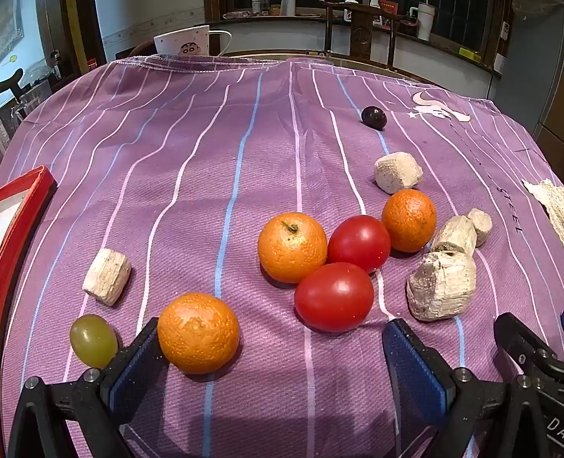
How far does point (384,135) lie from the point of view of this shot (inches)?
8.9in
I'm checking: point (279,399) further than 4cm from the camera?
yes
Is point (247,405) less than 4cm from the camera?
no
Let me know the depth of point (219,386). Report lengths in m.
0.089m
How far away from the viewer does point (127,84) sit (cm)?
31.5cm
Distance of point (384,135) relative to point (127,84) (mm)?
402mm
